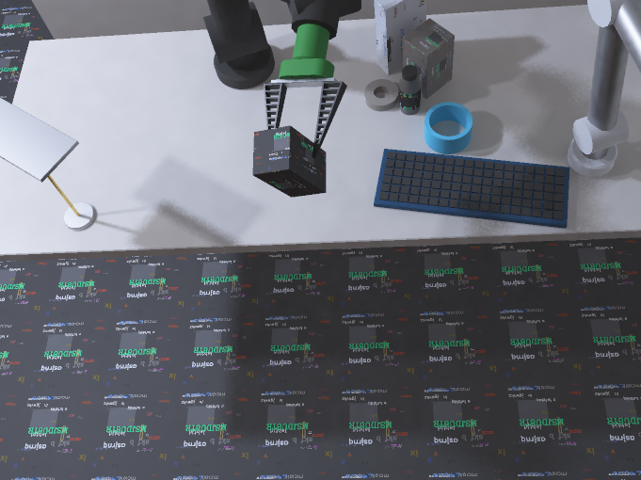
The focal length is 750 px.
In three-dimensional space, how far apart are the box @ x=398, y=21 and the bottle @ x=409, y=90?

0.14 meters

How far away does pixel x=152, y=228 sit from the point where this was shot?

1.47 meters

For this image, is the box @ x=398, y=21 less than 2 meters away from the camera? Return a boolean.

true

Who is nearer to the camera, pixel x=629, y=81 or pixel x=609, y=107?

pixel x=609, y=107

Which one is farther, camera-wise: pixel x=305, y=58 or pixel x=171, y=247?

pixel x=171, y=247

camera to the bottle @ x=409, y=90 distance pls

1.47 meters

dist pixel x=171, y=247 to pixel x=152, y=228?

0.06 meters

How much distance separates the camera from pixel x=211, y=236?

1.45 meters

